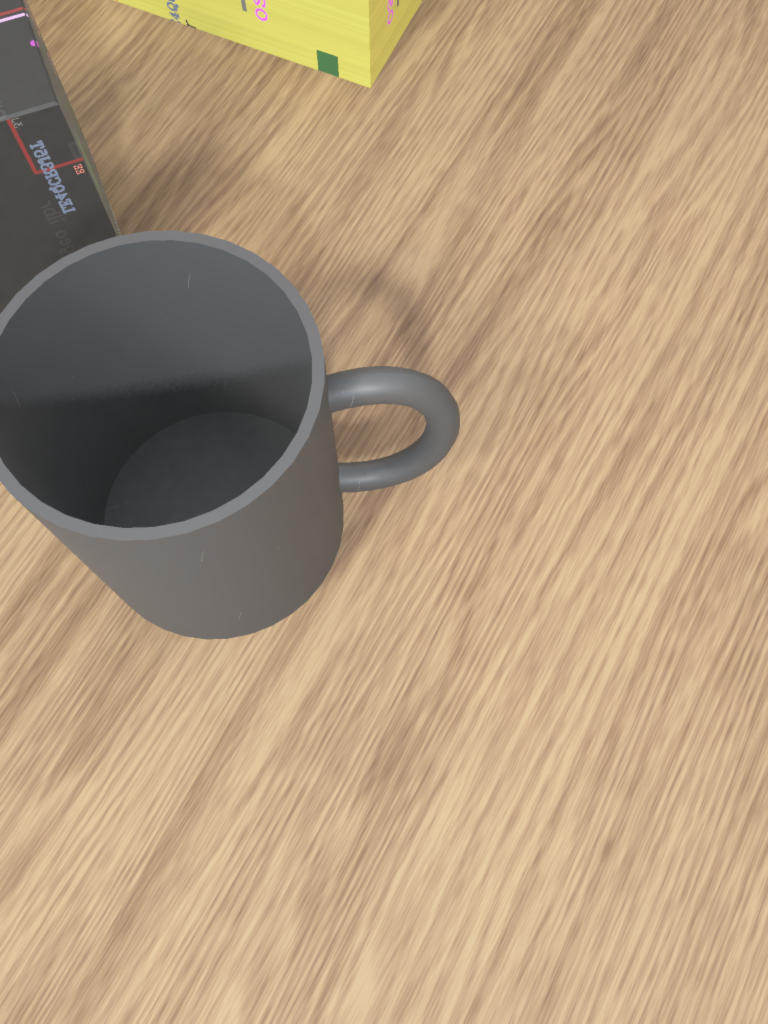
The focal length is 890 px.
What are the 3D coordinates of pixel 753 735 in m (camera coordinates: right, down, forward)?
(0.117, 0.071, 0.281)

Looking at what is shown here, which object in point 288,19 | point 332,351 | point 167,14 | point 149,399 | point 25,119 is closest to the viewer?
point 25,119

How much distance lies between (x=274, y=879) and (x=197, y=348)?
0.536ft

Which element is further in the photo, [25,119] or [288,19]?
[288,19]

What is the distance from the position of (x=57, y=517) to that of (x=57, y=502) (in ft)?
0.178

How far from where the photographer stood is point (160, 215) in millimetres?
353

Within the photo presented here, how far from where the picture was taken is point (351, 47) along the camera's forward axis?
36.0cm

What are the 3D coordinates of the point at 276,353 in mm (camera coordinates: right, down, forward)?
(-32, -47, 264)

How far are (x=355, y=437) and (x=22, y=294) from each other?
12.8 centimetres

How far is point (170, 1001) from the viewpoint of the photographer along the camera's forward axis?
25.5 cm

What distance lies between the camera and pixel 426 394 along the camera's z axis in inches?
9.20

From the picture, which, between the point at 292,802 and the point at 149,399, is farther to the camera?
the point at 149,399

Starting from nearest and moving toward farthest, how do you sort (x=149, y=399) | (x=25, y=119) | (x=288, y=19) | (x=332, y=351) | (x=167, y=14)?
(x=25, y=119) < (x=149, y=399) < (x=332, y=351) < (x=288, y=19) < (x=167, y=14)

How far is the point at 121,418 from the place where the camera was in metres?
0.292

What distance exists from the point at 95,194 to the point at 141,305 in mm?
66

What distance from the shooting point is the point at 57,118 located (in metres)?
0.261

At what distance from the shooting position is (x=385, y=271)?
1.126 ft

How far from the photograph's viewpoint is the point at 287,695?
286 millimetres

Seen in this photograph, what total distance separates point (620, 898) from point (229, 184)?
11.63 inches

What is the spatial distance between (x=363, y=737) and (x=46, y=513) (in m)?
0.127

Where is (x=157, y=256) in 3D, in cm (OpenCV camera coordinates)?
(-6.0, -6.7, 23.4)

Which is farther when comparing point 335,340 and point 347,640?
point 335,340

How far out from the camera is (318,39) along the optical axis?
36.4 cm
